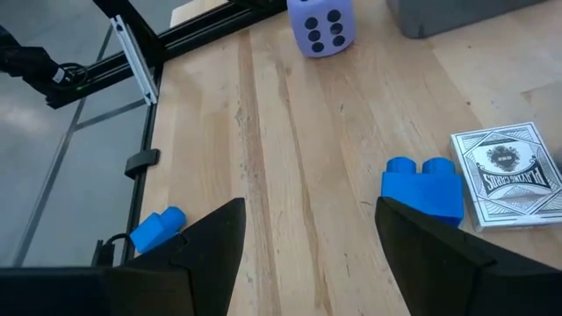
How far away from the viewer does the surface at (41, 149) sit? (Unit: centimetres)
The surface at (41, 149) sits about 213.8 cm away.

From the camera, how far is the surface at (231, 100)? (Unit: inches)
Approximately 17.0 in.

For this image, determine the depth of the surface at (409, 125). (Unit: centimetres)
It's roughly 31.0 cm from the lens.

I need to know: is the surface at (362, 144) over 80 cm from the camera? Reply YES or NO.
NO

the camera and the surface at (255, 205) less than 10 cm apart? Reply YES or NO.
NO

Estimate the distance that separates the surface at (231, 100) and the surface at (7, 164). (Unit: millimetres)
Estimated: 2715 mm.

